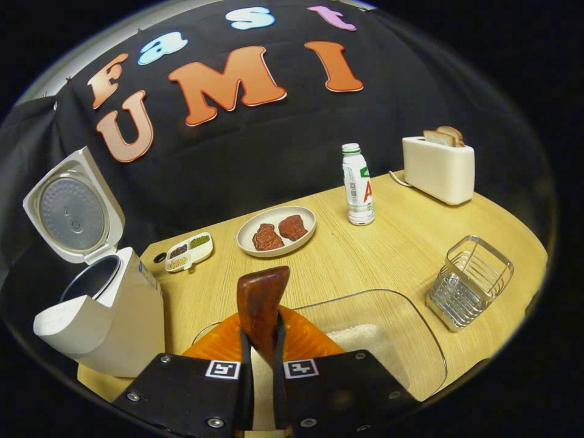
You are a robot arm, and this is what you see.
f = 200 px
At what distance from the camera does the surface at column 312, row 281 appear? Use a full sentence. Answer: From the lens, the surface at column 312, row 281 is about 32.9 centimeters away.
At what distance from the camera does the surface at column 121, row 190 appear? Use a full sentence. Answer: From the lens, the surface at column 121, row 190 is about 63.4 centimeters away.
At what distance from the camera does the surface at column 210, row 182 appear? Use a full sentence. Answer: From the lens, the surface at column 210, row 182 is about 67.7 centimeters away.
At what distance from the camera does the surface at column 235, row 279 appear? Use a full sentence. Answer: From the lens, the surface at column 235, row 279 is about 38.3 centimeters away.
At what distance from the camera does the surface at column 122, row 334 appear? Use a full sentence. Answer: From the lens, the surface at column 122, row 334 is about 12.6 centimeters away.
